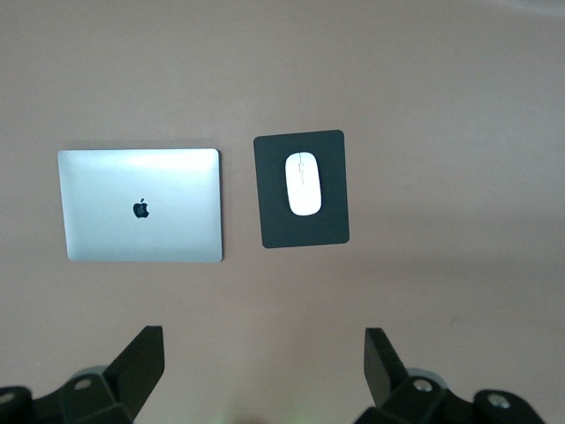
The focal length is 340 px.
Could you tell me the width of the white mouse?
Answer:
Around 58 mm across.
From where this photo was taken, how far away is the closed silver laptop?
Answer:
It's roughly 641 mm from the lens.
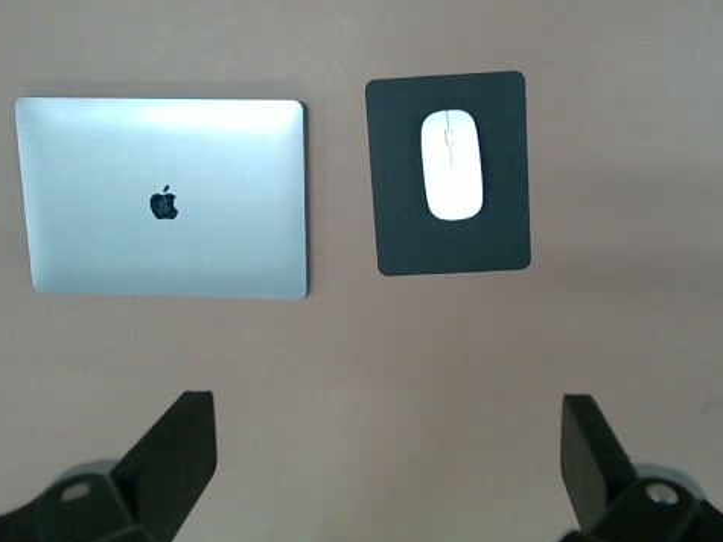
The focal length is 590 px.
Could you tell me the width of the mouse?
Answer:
Around 57 mm across.
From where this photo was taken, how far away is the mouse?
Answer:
It's roughly 591 mm from the lens.
